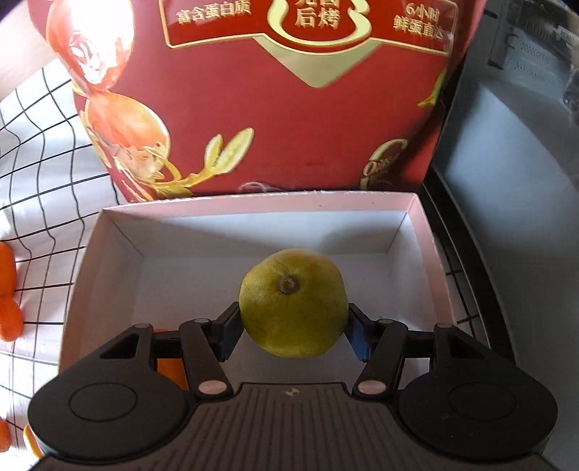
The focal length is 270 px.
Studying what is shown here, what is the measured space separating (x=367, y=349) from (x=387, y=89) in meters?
0.105

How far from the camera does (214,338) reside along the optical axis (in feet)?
0.305

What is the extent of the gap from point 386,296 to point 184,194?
14.6cm

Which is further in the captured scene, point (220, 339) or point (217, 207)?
point (217, 207)

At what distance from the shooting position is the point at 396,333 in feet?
0.275

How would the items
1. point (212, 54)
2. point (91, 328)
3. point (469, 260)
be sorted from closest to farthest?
1. point (212, 54)
2. point (91, 328)
3. point (469, 260)

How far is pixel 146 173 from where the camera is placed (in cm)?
14.1

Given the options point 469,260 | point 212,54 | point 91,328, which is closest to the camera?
point 212,54

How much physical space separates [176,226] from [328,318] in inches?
4.24

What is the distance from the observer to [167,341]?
0.076 metres

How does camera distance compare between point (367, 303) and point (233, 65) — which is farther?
point (367, 303)

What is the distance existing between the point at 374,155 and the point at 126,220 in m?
0.152

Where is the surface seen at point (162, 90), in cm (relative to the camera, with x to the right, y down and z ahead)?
(-5.9, -7.0, 9.7)

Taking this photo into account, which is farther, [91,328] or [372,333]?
[91,328]

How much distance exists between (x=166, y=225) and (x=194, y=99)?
0.268 ft

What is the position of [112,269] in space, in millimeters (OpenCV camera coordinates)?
(-118, 16, 146)

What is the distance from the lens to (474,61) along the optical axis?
4.70 inches

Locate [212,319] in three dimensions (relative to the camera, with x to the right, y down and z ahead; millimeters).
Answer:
(-54, 49, 170)

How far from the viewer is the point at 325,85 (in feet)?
0.315

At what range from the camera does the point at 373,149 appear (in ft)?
0.405

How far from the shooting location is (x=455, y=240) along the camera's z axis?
17.0cm

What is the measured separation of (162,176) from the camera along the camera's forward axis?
5.57 inches

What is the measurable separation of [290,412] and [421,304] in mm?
113
